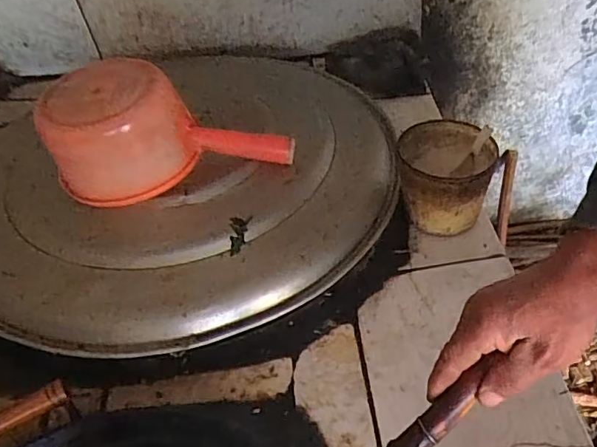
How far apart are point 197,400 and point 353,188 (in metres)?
0.321

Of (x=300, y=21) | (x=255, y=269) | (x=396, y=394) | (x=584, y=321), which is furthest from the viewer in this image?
(x=300, y=21)

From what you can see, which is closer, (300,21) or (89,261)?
(89,261)

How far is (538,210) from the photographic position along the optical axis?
1484mm

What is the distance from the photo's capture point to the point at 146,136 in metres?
0.628

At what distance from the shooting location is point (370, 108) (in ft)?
2.831

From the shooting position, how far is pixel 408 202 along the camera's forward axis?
67.3 cm

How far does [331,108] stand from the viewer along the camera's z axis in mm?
806

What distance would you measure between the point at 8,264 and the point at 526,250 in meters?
1.253

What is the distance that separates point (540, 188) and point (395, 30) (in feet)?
2.215

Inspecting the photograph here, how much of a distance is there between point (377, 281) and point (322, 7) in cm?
63.9

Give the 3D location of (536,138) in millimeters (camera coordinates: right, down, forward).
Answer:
(630, -226, 1308)

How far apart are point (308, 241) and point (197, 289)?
134 millimetres

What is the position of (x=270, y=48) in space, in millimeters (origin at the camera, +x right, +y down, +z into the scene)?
(-51, -352, 1081)

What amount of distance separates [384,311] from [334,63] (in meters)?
0.572

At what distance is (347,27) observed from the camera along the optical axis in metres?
1.074

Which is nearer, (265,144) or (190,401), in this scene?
(190,401)

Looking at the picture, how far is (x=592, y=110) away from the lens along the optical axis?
49.66 inches

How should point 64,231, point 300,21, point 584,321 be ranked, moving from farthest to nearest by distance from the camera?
point 300,21 → point 64,231 → point 584,321

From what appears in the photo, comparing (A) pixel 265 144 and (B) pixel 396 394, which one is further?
(A) pixel 265 144

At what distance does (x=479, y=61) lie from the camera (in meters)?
1.154

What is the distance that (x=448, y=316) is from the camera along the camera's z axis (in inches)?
22.81

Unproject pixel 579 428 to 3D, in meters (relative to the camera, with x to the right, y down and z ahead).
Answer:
(0.268, 0.196, 0.456)
